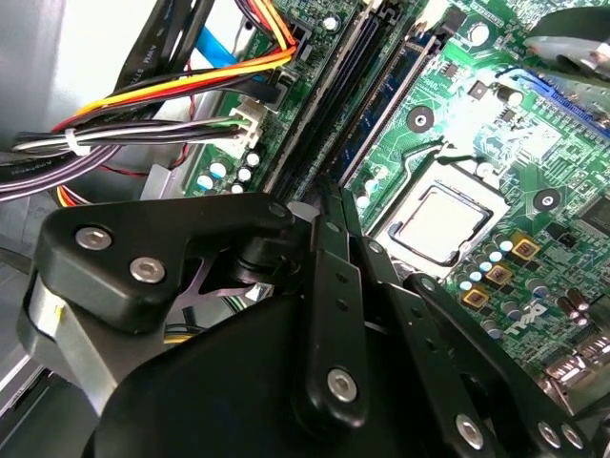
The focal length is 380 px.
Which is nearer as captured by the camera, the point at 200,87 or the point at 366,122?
the point at 200,87

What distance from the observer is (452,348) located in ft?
0.336

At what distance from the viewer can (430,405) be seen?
0.067m

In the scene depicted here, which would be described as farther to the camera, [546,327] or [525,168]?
[546,327]

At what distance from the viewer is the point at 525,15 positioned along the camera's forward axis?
0.475 feet

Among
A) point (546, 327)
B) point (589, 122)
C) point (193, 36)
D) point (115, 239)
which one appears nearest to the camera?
point (115, 239)

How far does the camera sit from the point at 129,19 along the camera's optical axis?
0.174 metres

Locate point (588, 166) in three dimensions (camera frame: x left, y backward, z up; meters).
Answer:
(-0.130, -0.171, 0.028)

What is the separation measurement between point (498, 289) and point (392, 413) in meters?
0.165

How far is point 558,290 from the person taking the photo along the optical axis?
20.5 cm

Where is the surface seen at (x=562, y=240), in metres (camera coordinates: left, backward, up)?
(-0.125, -0.180, -0.007)

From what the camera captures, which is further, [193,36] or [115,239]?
[193,36]

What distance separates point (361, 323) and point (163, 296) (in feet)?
0.131

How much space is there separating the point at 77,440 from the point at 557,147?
11.19 inches

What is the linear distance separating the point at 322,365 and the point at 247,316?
0.021 m

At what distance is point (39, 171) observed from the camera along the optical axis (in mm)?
133

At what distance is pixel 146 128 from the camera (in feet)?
0.421

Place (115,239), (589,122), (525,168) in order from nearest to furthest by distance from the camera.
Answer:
(115,239)
(589,122)
(525,168)

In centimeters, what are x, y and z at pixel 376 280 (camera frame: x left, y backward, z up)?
(-2.0, -10.7, -1.5)

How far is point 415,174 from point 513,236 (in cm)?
6.2

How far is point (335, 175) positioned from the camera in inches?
7.09

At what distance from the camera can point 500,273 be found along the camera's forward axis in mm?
194
